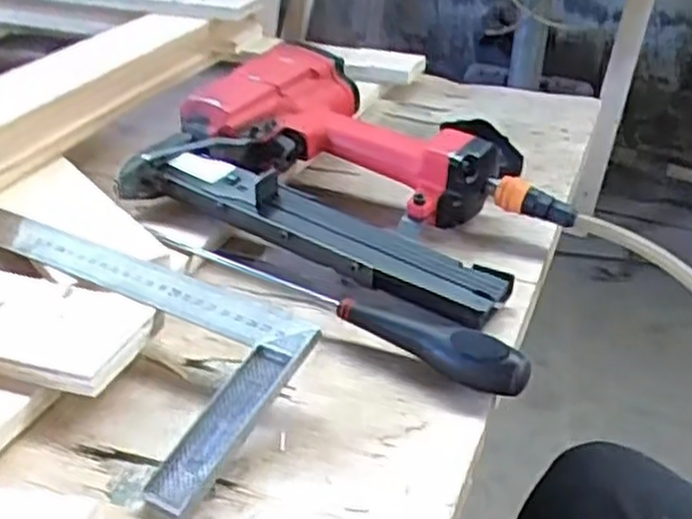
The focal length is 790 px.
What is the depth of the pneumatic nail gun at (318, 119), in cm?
66.8
